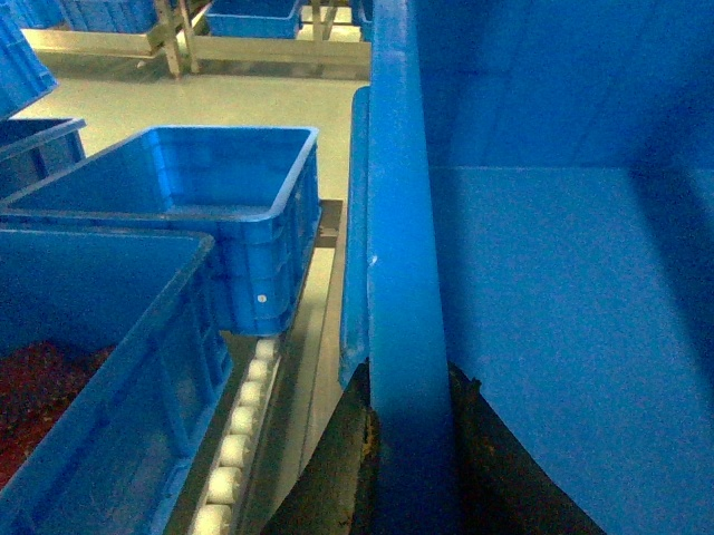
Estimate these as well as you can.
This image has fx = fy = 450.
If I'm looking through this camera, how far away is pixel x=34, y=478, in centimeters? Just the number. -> 21.8
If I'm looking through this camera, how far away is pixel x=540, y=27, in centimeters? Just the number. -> 24.3
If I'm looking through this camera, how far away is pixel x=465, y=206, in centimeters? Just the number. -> 31.2
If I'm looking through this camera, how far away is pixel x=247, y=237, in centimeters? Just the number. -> 47.9
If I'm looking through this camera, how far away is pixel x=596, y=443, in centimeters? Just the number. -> 23.2
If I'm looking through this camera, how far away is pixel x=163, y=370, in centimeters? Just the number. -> 34.9
